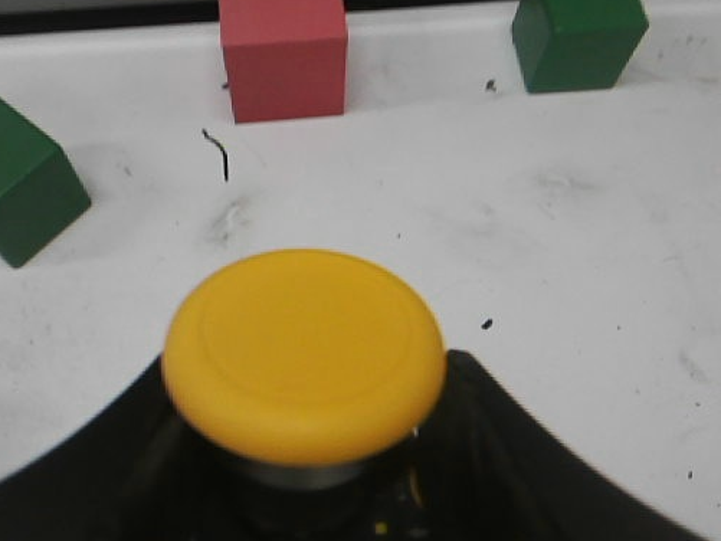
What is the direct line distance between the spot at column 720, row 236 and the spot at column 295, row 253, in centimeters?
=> about 31.6 cm
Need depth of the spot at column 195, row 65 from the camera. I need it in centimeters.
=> about 38.7 cm
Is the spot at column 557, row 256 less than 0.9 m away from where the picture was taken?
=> yes
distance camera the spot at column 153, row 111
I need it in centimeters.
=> about 37.3 cm
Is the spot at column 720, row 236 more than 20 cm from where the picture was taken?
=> yes
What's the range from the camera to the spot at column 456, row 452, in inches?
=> about 3.8 in
